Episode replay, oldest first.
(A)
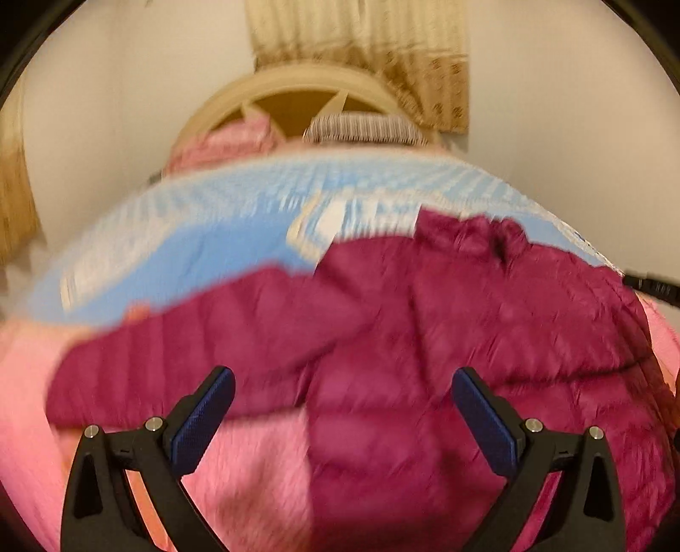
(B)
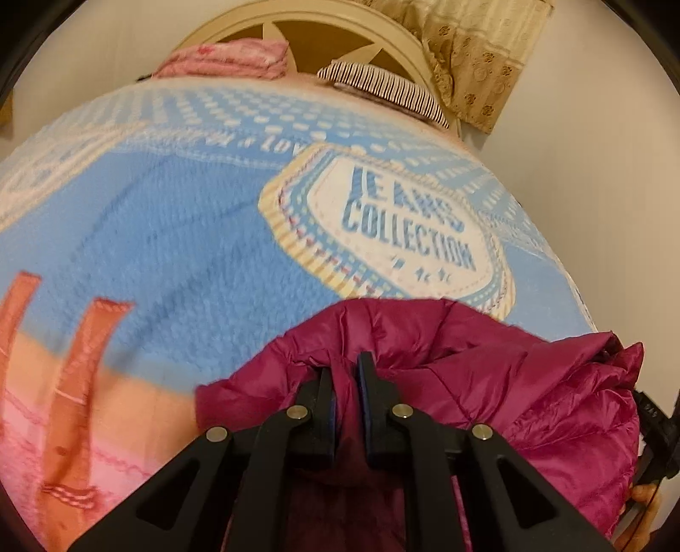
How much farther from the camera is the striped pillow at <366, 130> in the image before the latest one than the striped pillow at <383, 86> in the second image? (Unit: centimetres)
26.9 cm
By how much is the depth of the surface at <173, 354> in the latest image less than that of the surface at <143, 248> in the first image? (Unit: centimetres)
26.4 cm
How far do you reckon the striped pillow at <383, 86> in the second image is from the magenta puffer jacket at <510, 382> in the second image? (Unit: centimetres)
126.0 cm
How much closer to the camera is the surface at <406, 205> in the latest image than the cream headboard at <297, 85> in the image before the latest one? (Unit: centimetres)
90.0 cm
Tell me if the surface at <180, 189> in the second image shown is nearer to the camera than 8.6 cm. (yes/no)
No
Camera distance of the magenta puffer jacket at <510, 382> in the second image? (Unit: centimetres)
11.4 cm
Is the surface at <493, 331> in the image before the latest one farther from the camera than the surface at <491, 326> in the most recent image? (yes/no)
Yes
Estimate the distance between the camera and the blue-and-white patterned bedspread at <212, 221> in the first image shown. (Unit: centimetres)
45.1 cm
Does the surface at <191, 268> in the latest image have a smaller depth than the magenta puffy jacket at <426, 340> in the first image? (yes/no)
Yes
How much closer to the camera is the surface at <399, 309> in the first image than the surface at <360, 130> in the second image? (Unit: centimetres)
26.3 cm
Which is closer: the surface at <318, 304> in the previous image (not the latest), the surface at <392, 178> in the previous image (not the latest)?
The surface at <318, 304> in the previous image (not the latest)
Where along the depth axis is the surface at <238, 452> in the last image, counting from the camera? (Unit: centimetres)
6.2 cm
